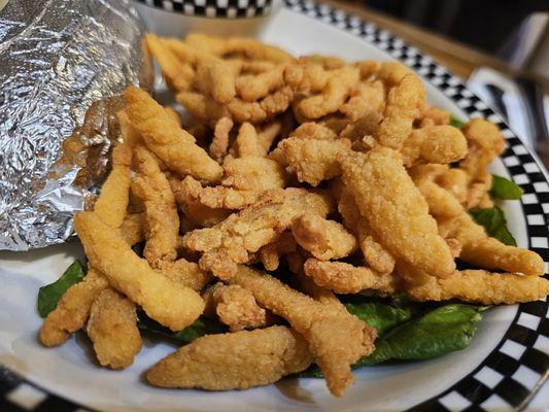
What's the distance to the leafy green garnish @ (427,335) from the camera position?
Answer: The camera is 28.1 cm from the leafy green garnish @ (427,335).
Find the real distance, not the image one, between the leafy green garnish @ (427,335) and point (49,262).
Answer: About 14.5 cm.
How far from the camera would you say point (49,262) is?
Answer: Point (49,262) sits about 30.4 cm away.
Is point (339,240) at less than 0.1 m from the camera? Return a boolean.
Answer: false
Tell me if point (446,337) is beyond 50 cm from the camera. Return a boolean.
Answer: false
